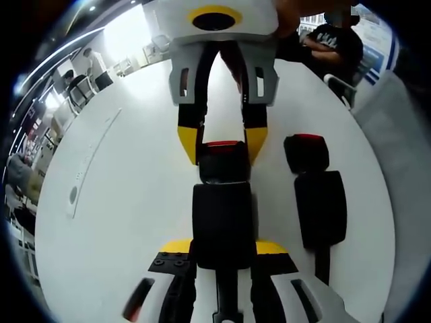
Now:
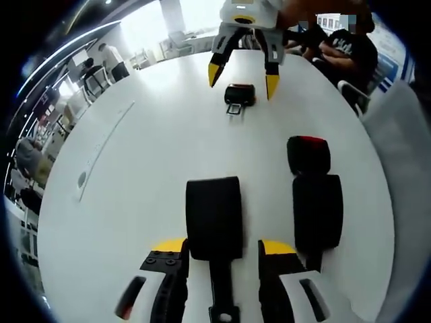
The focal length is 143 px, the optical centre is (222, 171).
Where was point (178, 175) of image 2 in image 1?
[174, 184]
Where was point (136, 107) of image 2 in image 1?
[122, 114]
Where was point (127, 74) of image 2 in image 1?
[111, 82]
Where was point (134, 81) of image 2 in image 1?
[118, 89]
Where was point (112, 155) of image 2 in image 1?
[101, 167]
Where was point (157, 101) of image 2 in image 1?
[144, 107]
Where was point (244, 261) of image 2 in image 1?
hidden
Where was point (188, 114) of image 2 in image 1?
hidden
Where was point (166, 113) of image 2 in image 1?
[155, 119]
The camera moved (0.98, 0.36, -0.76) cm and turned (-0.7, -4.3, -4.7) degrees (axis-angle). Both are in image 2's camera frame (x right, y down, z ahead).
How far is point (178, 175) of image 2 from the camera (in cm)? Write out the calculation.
Match in image 1: (174, 184)
Lens distortion: small
Corrected for the turn = (174, 184) rotated by (0.7, 4.3, 4.7) degrees = (185, 179)
Parallax in x = 185 - 178 = 7 px, too small to triangulate
Depth by eye ≈ 17.4 cm
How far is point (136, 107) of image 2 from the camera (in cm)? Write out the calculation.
Match in image 1: (122, 114)
Lens distortion: too large to triangulate
Depth by eye ≈ 29.1 cm
